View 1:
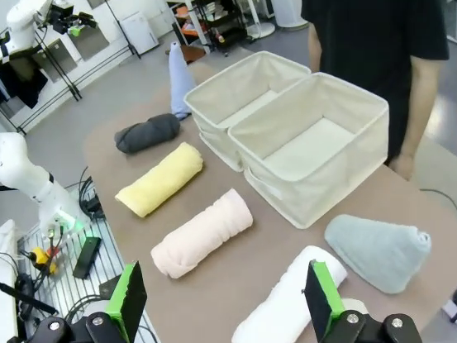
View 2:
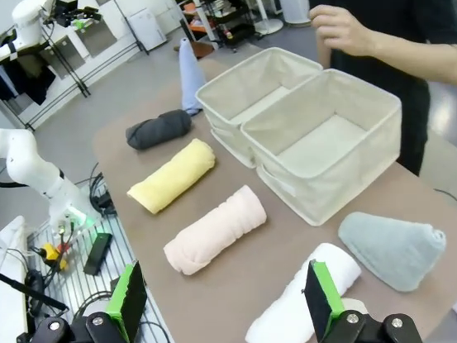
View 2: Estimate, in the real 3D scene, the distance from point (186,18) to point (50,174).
321.0 cm
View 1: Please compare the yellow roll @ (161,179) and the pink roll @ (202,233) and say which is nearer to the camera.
The pink roll
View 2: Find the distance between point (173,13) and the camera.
398.8 cm
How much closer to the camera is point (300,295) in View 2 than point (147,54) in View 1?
349.9 cm
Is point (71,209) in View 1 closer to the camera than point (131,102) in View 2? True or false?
True
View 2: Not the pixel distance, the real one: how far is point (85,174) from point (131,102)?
99.0 cm
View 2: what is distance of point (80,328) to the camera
8.8 cm
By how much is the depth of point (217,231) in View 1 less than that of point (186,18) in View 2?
287.5 cm
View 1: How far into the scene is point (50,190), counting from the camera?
90.6 cm
